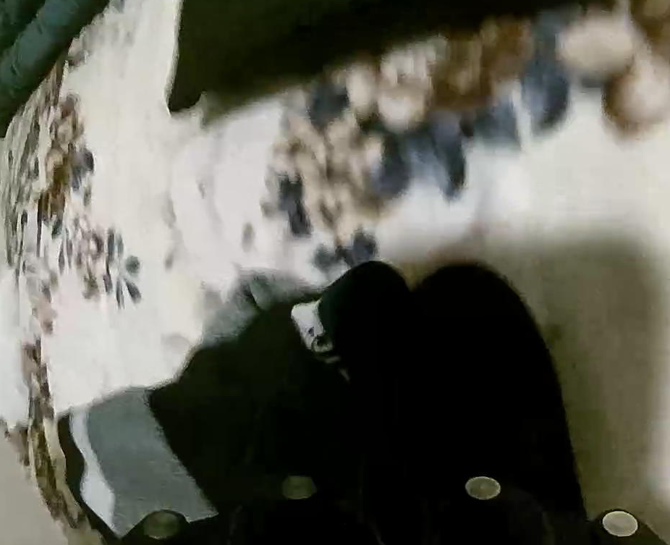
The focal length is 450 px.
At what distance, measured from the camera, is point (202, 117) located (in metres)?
0.218

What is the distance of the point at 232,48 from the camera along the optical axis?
172mm

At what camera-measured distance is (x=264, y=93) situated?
191mm

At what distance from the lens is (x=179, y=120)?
23.1 cm

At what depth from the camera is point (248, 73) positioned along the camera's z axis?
7.26 inches

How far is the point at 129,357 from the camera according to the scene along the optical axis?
0.889 feet

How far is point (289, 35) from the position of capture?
0.156 meters
